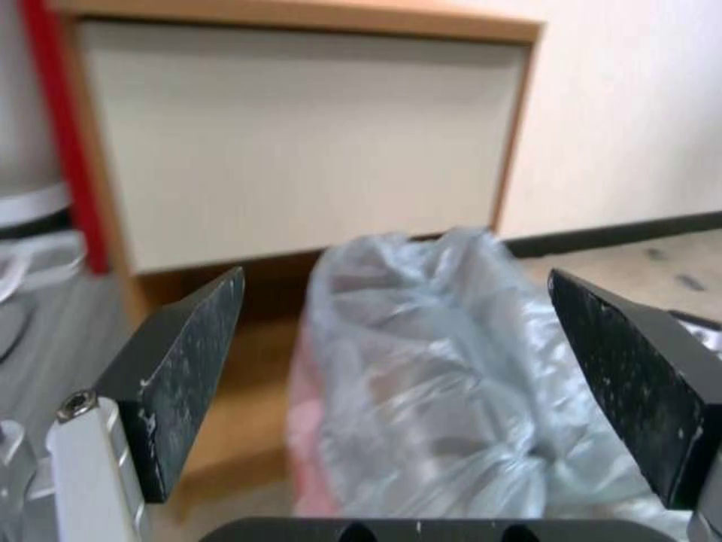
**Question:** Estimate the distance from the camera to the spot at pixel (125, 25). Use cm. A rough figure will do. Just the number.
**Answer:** 24

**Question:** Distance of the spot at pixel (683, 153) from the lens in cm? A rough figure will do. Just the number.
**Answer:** 103

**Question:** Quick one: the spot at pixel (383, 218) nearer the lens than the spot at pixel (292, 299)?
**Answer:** yes

